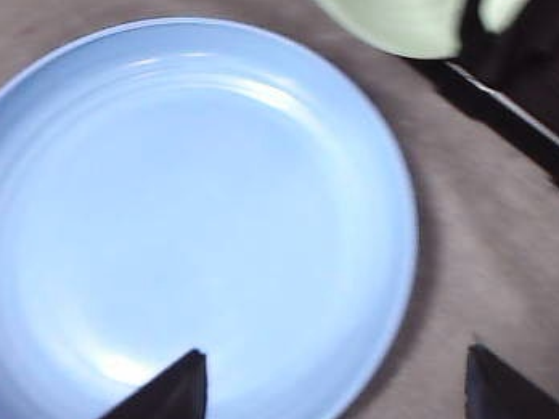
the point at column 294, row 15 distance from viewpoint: 14 inches
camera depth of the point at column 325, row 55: 14 inches
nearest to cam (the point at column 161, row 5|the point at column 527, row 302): the point at column 527, row 302
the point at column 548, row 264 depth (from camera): 12 inches
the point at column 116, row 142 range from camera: 13 inches
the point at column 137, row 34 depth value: 13 inches
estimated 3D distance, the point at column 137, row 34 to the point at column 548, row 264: 8 inches
